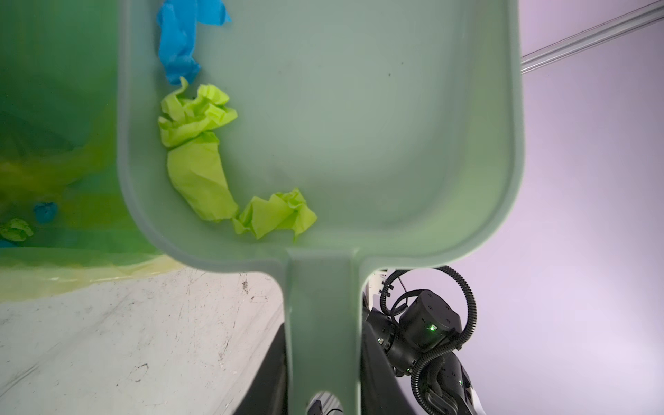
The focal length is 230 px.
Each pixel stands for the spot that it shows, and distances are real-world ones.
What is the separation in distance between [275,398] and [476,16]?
0.144 metres

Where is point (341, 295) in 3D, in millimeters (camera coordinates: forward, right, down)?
(76, 5, 28)

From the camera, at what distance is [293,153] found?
0.106 m

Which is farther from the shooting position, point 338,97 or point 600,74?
point 600,74

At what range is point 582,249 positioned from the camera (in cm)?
56.6

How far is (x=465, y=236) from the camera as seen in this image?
8.0 cm

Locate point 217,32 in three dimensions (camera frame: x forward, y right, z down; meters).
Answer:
(0.101, -0.047, -0.069)

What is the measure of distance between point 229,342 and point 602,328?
2.772 feet

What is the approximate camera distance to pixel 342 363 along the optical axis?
0.075 meters

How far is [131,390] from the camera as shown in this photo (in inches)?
12.62

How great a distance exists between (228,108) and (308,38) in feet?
0.147

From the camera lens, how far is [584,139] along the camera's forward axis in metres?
0.569

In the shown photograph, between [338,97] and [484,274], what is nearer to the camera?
[338,97]

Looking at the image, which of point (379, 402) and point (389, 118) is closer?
point (379, 402)

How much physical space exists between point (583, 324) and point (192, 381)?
33.94 inches

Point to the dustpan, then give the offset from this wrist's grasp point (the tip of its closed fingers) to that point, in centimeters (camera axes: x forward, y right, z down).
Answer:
[359, 125], offset (1.0, 1.6, -8.3)

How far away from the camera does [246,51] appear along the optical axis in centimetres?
10.2

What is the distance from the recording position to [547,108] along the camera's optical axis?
0.601m
